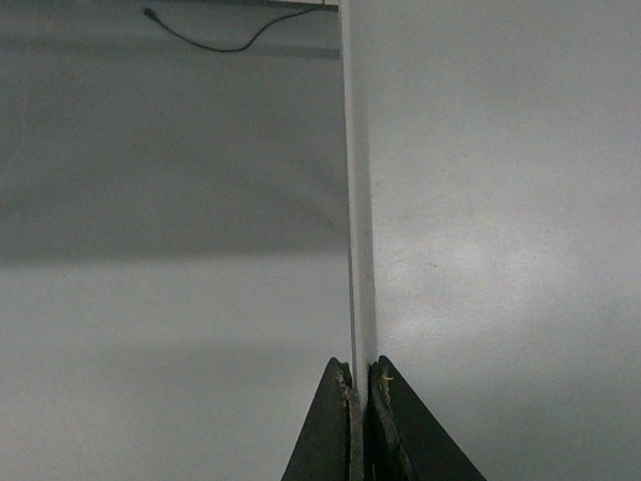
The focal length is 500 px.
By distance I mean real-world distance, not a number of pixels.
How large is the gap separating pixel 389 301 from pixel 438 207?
0.97 inches

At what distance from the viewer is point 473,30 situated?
136mm

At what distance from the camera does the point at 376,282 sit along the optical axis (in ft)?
0.382

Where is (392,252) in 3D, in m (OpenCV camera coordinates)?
(0.017, 0.003, 0.118)

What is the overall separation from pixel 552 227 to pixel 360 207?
0.046 metres

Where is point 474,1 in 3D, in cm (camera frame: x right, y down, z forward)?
(4.2, -6.6, 14.1)

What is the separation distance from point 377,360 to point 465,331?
0.029 m

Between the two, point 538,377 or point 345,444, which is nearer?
point 345,444

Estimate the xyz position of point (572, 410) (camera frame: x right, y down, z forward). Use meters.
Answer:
(0.056, 0.038, 0.109)

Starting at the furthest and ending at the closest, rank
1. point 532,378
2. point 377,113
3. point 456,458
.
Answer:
point 377,113 → point 532,378 → point 456,458

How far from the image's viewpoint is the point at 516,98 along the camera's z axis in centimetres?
13.0

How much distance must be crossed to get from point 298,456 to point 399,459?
17 mm

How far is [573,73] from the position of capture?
136 mm

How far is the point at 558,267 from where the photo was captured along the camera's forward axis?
0.120m

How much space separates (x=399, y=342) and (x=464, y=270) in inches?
0.89

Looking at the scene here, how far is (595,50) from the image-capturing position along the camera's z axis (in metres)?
0.141

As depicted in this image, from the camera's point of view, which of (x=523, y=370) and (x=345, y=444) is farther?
(x=523, y=370)

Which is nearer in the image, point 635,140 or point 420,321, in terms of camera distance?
point 420,321

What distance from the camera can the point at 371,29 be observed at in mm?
138

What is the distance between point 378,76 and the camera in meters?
0.132

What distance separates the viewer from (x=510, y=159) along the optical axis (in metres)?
0.122

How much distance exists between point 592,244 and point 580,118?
0.111 ft

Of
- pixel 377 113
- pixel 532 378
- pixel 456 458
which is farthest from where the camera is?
pixel 377 113
